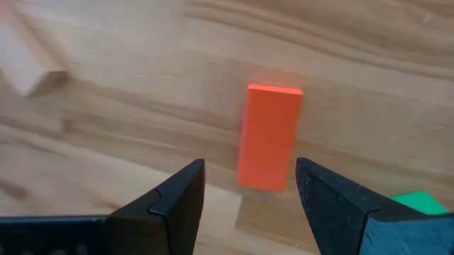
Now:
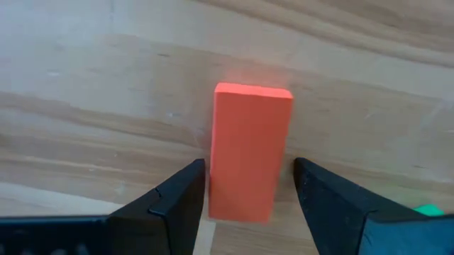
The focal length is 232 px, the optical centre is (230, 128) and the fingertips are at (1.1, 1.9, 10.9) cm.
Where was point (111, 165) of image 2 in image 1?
[168, 143]
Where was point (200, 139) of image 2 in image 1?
[235, 125]
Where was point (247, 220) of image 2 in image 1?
[267, 191]
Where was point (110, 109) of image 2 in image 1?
[171, 100]
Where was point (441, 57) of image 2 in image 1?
[423, 69]
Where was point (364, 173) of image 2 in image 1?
[362, 159]
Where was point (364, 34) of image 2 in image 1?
[360, 51]
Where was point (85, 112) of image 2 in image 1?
[154, 102]
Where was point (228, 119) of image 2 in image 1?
[255, 107]
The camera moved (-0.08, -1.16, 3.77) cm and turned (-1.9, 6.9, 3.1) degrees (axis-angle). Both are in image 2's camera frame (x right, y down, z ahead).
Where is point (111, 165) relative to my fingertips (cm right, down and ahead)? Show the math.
Match in image 1: (168, 143)
Lens distortion: small
Without the rotation = (168, 143) rotated by (1.9, -6.9, -3.1) degrees = (138, 140)
Shift in x = 138 - 111 = 27 px
Pixels from centre = 138 - 230 = -92 px
Depth = (focal length * move right - pixels from centre * move ahead) / shift = (232 * (-0.08) - (-92) * 3.77) / 27 = (-18.56 - (-346.84)) / 27 = 328.28 / 27 = 12.2 cm
Right of the camera = (x - centre x) * depth / focal length = (111 - 230) * 12.2 / 232 = -6.3 cm
Down from the camera = (y - centre y) * depth / focal length = (165 - 128) * 12.2 / 232 = 1.9 cm
From the fingertips = (right, down, depth) - fingertips = (-6.3, 1.9, 12.2) - (1.1, 1.9, 10.9) = (-7.4, 0.0, 1.3) cm
If I closed now, would that point be between the fingertips? no
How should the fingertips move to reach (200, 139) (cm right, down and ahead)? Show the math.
Match in image 1: (235, 125)
Lens distortion: small
Without the rotation = (235, 125) rotated by (1.9, -6.9, -3.1) degrees = (207, 118)
Shift in y = 118 - 139 = -21 px
Pixels from centre = 118 - 128 = -10 px
Depth = (focal length * move down - pixels from centre * move ahead) / shift = (232 * (-1.16) - (-10) * 3.77) / (-21) = (-269.12 - (-37.7)) / (-21) = -231.42 / (-21) = 11.0 cm
Right of the camera = (x - centre x) * depth / focal length = (200 - 230) * 11.0 / 232 = -1.4 cm
Down from the camera = (y - centre y) * depth / focal length = (139 - 128) * 11.0 / 232 = 0.5 cm
From the fingertips = (right, down, depth) - fingertips = (-1.4, 0.5, 11.0) - (1.1, 1.9, 10.9) = (-2.5, -1.4, 0.1) cm
If I closed now, would that point be between the fingertips? maybe
